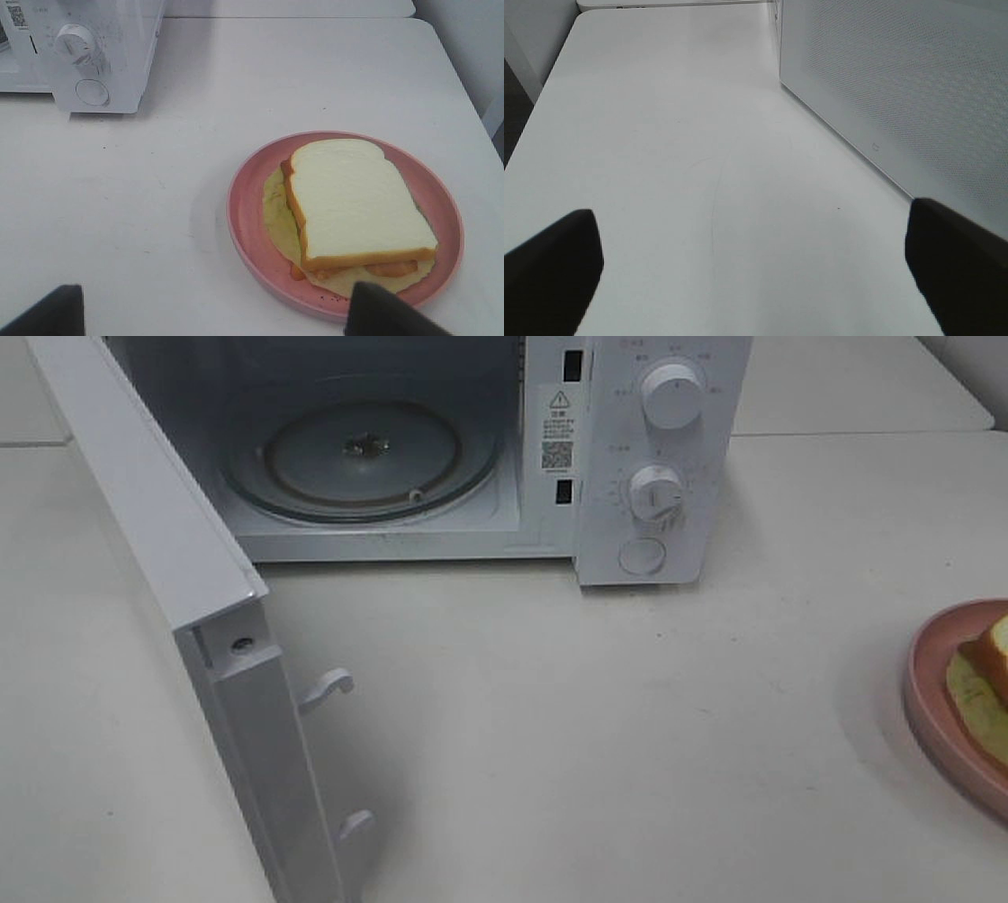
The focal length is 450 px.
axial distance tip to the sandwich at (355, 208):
25 centimetres.
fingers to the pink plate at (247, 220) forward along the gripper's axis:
29 centimetres.
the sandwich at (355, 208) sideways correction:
Right 12 centimetres.
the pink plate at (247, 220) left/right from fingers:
Right 4 centimetres.
